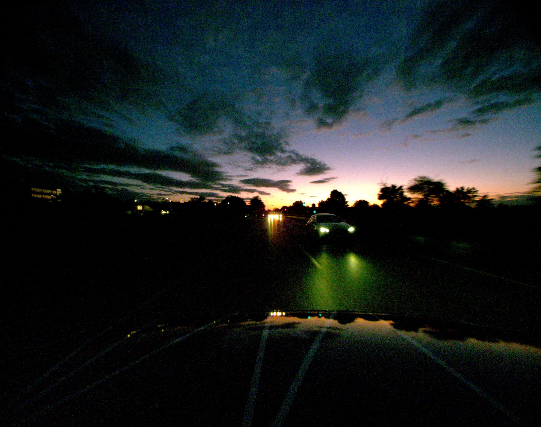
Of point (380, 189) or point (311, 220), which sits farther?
point (380, 189)

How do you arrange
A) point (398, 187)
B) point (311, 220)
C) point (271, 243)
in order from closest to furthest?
point (271, 243), point (311, 220), point (398, 187)

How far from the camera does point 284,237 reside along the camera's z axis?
12683 mm

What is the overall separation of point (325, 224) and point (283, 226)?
11.7m

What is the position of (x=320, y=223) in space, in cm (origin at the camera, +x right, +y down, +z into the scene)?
(303, 50, 1179)

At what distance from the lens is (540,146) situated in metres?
14.1

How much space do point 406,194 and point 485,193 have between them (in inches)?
2749

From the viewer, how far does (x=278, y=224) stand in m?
27.6

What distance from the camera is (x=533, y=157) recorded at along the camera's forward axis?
14297 mm

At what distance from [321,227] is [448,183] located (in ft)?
79.8

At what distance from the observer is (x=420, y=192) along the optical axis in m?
26.1

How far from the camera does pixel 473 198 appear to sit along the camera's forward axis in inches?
2940

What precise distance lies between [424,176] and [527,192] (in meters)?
11.7

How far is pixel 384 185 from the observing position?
32987mm

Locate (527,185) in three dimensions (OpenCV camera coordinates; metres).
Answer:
(20.67, -2.43, 15.36)

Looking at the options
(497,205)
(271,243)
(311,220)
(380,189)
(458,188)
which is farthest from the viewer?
(458,188)

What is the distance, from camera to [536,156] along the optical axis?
14095 mm

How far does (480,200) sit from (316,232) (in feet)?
321

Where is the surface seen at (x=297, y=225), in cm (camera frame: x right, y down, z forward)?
(322, 126, 2318)

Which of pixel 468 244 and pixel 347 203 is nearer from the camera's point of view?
pixel 468 244

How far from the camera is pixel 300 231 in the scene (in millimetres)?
16533

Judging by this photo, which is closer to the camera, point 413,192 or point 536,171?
point 536,171

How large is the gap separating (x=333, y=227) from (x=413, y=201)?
24.6 metres
